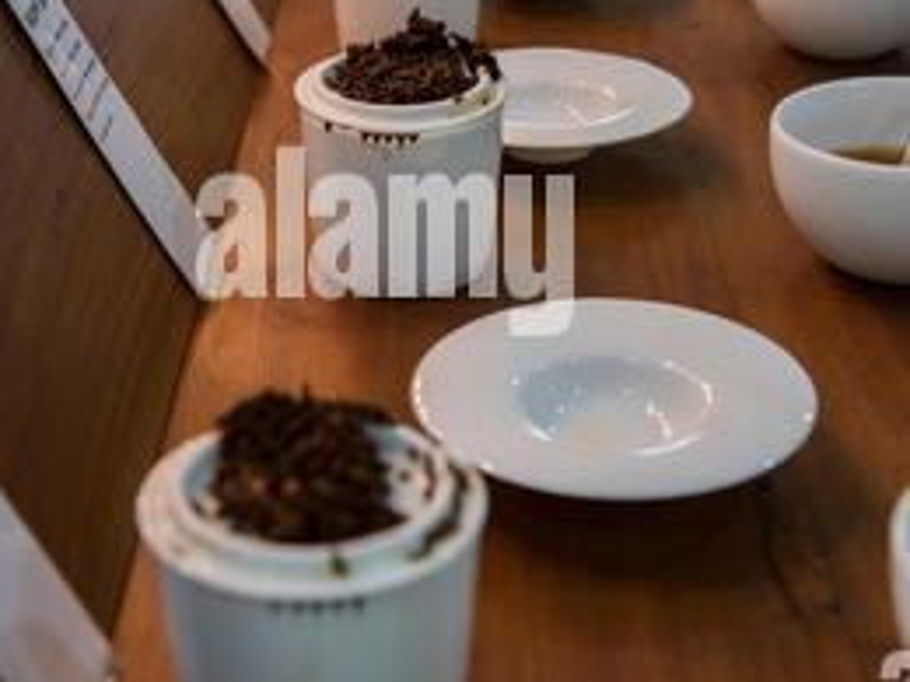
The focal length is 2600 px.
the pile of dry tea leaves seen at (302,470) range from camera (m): 0.529
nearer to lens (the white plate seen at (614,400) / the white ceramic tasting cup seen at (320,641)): white ceramic tasting cup
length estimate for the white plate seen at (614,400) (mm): 100
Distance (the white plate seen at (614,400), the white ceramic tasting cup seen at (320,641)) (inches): 6.3
